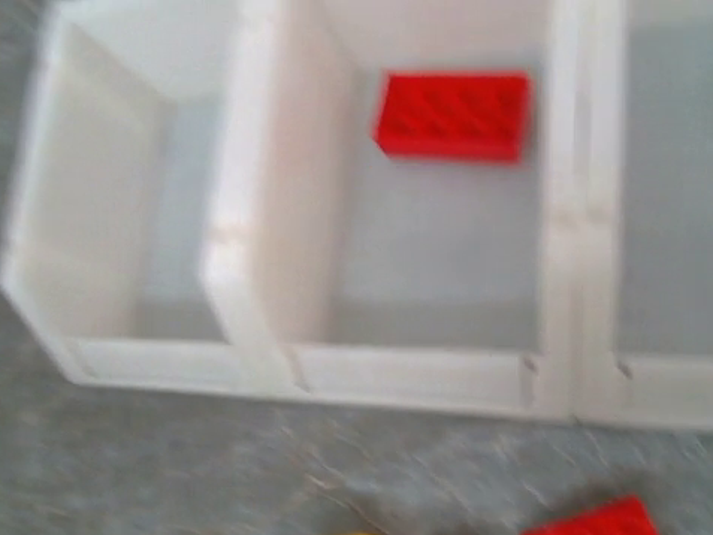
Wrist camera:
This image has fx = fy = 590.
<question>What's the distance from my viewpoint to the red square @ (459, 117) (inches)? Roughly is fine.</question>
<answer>10</answer>
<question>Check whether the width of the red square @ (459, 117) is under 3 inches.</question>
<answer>Yep</answer>
